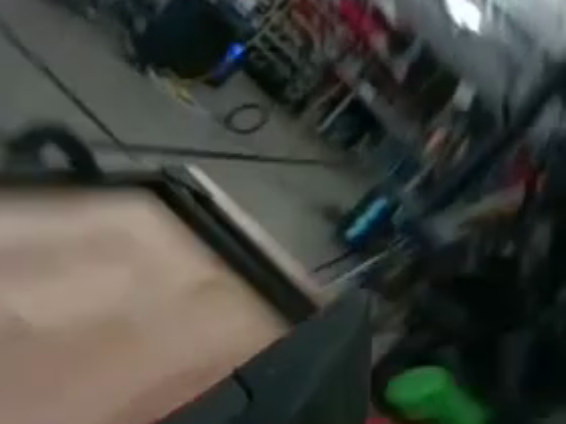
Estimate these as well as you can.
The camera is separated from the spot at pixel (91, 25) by 12.3 ft.
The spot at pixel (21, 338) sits 1.4 ft from the camera.
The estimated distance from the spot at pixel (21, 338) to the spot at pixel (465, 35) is 12.8 ft.
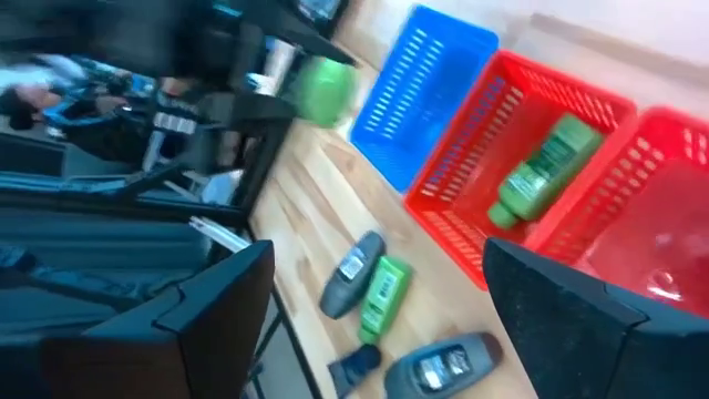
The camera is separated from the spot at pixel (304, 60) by 2.0 ft.
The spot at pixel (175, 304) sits 0.2 ft from the camera.
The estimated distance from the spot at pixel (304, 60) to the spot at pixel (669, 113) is 1.7 ft.
